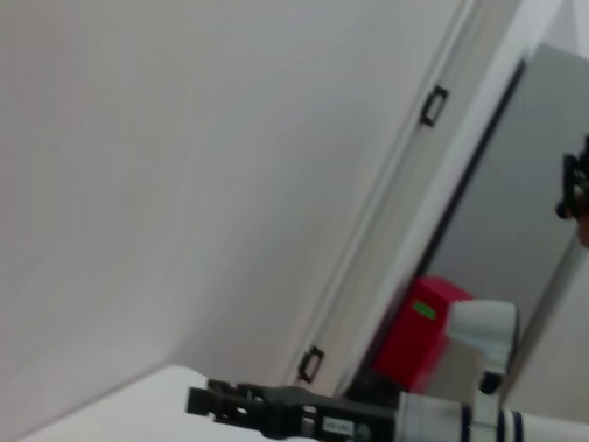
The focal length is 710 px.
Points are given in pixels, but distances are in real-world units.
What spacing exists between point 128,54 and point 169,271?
0.807ft

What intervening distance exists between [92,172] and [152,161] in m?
0.068

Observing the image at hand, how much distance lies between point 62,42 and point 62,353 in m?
0.254

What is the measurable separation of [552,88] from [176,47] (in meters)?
1.596

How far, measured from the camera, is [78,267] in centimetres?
50.7

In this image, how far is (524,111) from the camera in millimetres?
1899

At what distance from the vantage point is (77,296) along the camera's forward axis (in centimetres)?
52.4

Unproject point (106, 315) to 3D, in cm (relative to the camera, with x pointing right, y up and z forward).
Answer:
(-15.3, -7.7, 57.8)

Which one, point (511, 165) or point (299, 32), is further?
point (511, 165)

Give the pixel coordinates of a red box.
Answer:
(416, 334)

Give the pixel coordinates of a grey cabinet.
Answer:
(519, 229)

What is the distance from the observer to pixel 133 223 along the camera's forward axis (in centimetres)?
54.8

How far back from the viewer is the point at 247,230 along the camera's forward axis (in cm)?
77.1

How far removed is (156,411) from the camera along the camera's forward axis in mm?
694

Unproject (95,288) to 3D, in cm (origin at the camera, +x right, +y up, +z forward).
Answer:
(-15.2, -5.2, 54.1)

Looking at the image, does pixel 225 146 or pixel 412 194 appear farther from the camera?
pixel 412 194

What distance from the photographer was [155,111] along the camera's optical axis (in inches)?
19.91

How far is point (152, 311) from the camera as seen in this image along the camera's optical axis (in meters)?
0.650

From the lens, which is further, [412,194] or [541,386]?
[541,386]
